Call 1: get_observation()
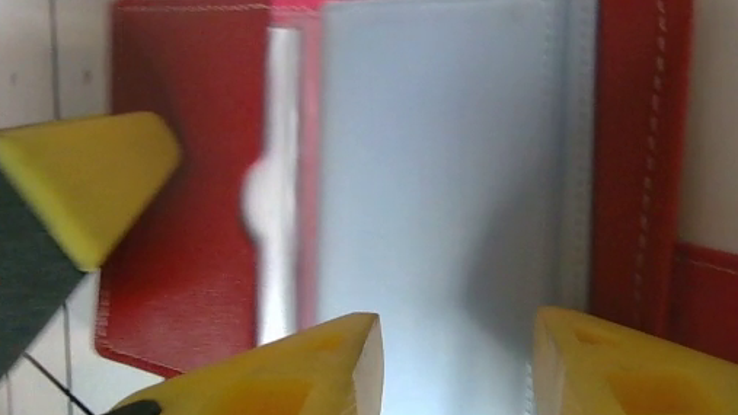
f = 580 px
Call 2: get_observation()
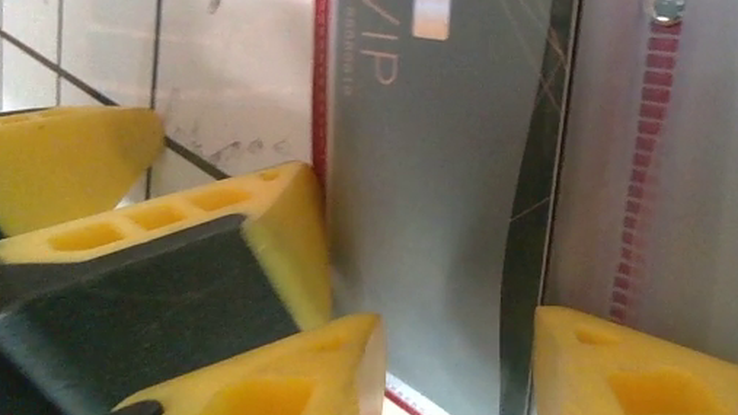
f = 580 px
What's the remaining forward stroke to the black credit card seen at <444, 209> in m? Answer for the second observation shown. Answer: 0.019 m
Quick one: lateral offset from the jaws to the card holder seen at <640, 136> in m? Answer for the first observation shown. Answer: 0.028 m to the right
